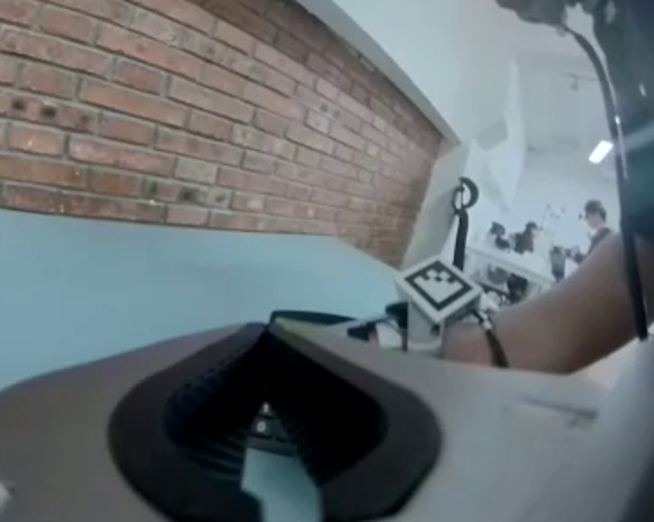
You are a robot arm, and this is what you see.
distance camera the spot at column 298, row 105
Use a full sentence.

The spot at column 298, row 105 sits 26.6 inches from the camera.

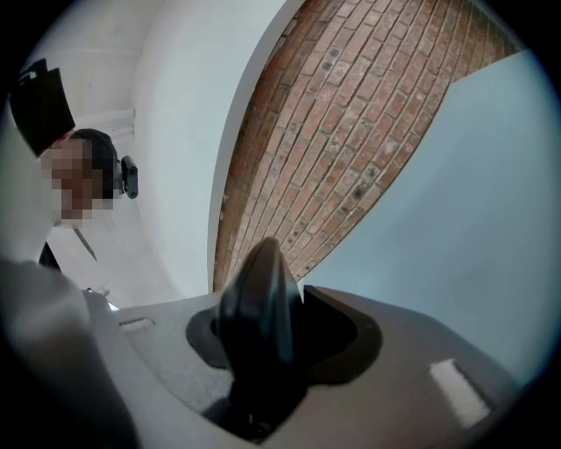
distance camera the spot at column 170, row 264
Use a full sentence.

The spot at column 170, row 264 sits 61.9 inches from the camera.

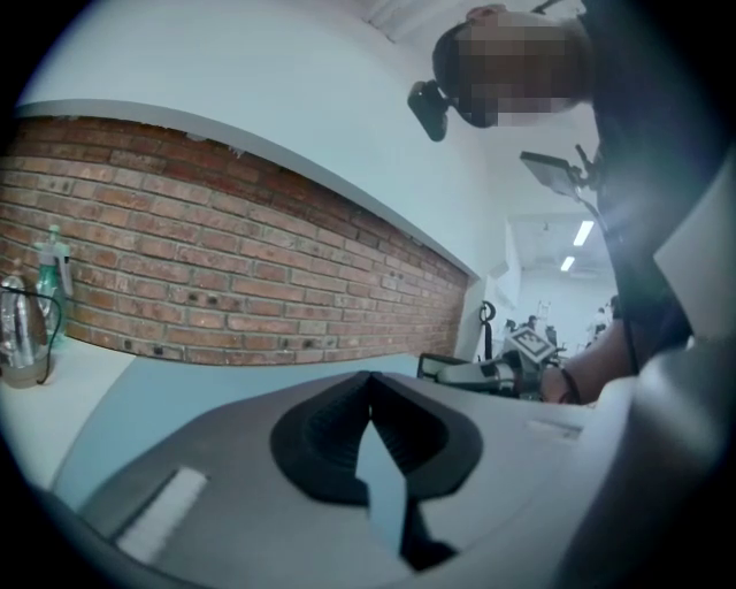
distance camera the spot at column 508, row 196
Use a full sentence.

The spot at column 508, row 196 sits 54.7 inches from the camera.

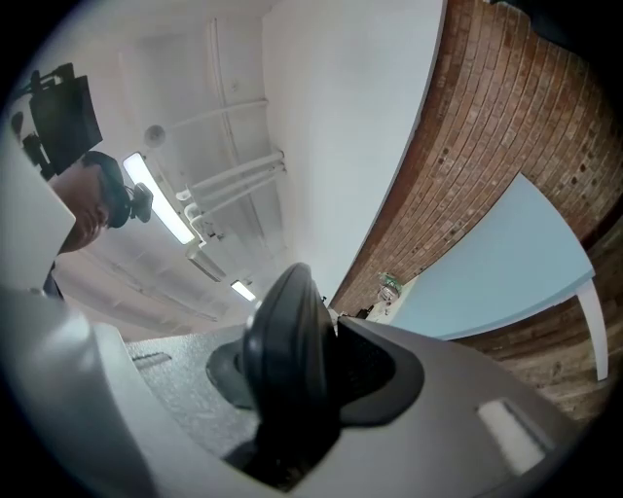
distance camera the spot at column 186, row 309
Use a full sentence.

The spot at column 186, row 309 sits 103.6 inches from the camera.

